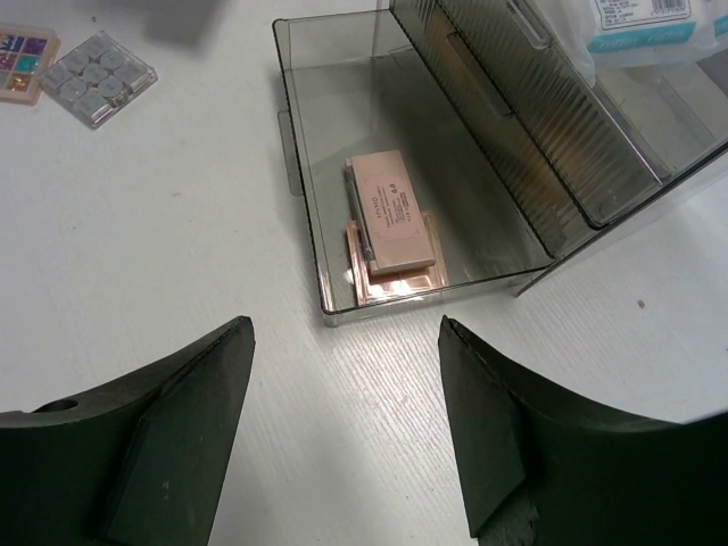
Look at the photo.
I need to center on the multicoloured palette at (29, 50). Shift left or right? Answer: Left.
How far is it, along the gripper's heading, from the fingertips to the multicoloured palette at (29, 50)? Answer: 30.7 cm.
